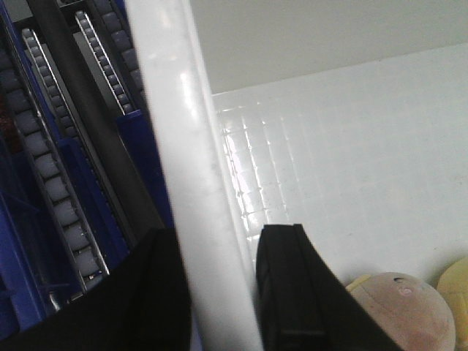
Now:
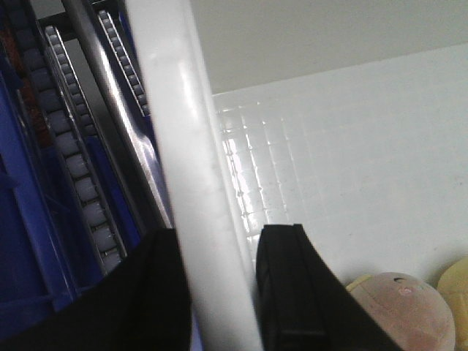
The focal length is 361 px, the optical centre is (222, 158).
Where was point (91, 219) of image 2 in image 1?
[62, 218]
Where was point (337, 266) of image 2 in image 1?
hidden
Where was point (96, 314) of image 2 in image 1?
on the gripper
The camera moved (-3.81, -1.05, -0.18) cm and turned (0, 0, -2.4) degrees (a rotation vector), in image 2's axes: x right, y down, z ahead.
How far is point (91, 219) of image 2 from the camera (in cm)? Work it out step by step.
Same point in image 1: (62, 218)
Lens distortion: small
Without the rotation = (62, 218) rotated by (0, 0, 2.4) degrees = (60, 211)
Parallax in x = 60 - 91 = -31 px
Pixels from centre = 60 - 222 = -162 px
Depth = (focal length * move right - pixels from centre * move ahead) / parallax = (361 * (-3.81) - (-162) * (-0.18)) / (-31) = (-1375.41 - 29.16) / (-31) = -1404.57 / (-31) = 45.3 cm
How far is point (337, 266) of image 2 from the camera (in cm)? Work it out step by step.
Same point in image 1: hidden, so can't triangulate
Depth ~ 32.1 cm
